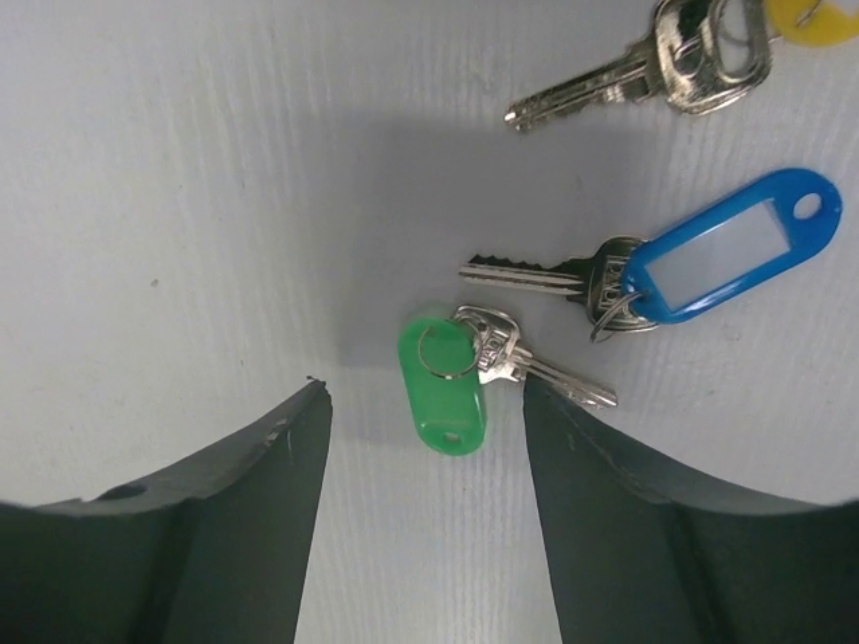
I'm trying to figure out which is farther from the gripper's fingertips, the blue key near (780, 220) or the green tag. Which is it?
=> The blue key.
Taking the yellow key near (812, 23) as the fixed target, in which direction, right or left, must the green tag travel within the frame?
=> Right.
Relative to where the green tag is, is the yellow key near (812, 23) closer to the lens or farther from it?
=> Closer.
